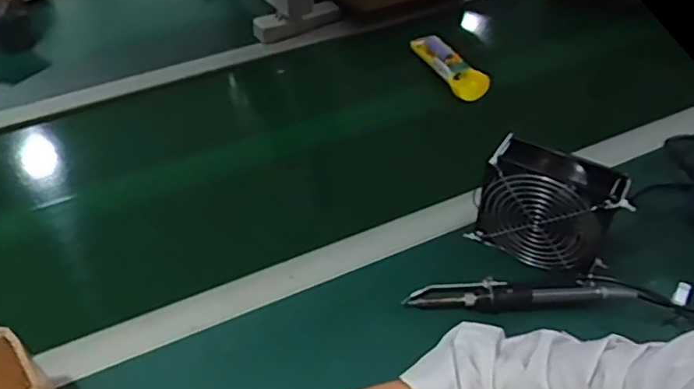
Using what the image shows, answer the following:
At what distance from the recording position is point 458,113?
0.858 meters

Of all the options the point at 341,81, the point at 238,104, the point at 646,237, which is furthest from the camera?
the point at 238,104

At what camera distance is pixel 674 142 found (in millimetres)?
667

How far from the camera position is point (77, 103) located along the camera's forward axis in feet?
3.133

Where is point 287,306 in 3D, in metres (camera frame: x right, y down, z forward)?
(-0.058, 0.108, 0.593)

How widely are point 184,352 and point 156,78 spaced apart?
0.520 m

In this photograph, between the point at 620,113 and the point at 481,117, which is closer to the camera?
the point at 481,117

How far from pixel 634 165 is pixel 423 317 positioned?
0.294 m

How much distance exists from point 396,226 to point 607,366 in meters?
0.328

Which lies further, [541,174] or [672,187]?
[672,187]

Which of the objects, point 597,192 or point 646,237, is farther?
point 646,237

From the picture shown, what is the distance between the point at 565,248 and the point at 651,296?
0.084 meters

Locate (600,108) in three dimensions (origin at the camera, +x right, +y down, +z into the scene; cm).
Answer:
(42.7, -14.5, 103.1)

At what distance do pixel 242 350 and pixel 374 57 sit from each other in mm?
542

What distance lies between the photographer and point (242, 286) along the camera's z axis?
0.609m

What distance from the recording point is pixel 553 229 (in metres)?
0.562

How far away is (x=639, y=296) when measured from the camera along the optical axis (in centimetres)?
55.4

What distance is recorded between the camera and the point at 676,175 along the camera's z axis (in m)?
0.647

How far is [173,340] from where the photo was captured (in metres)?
0.573

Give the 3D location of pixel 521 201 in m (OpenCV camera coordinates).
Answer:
(0.161, 0.007, 0.565)

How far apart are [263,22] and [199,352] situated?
573 mm

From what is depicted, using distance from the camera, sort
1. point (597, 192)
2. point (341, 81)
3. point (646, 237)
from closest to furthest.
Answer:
point (597, 192), point (646, 237), point (341, 81)

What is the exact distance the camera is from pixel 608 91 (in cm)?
98.1
